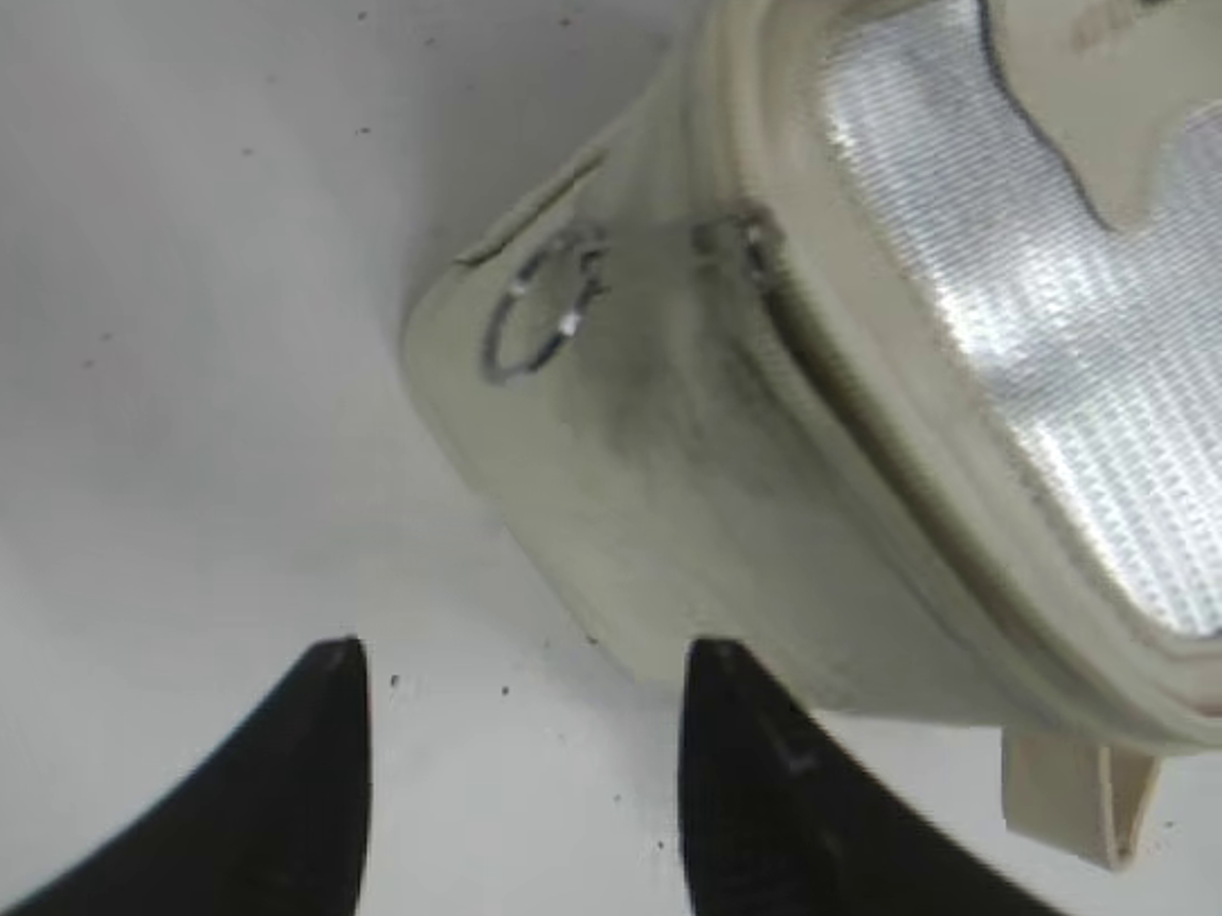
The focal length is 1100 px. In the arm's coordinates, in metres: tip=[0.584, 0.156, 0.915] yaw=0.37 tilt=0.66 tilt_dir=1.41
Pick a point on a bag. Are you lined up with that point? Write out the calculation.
Bag: at (705, 482)
Where the gripper would land if lowered straight down: (281, 685)
Error right in the picture ≈ 0.051 m
Error up in the picture ≈ 0.037 m
Picture right, in the arm's axes = (cos(yaw), sin(yaw)) = (cos(0.37), sin(0.37)) = (0.932, 0.362)
Picture up, in the arm's axes = (-sin(yaw), cos(yaw)) = (-0.362, 0.932)
Move = error right × picture right + error up × picture up = 0.051 × (0.932, 0.362) + 0.037 × (-0.362, 0.932) = (0.034, 0.053) m
New position = tip + move = (0.584, 0.156) + (0.034, 0.053) = (0.618, 0.209) m
Distance to move = √(0.034² + 0.053²) = 0.063 m
Lined up (within 0.02 m)? 0.063 ≥ 0.02, so no
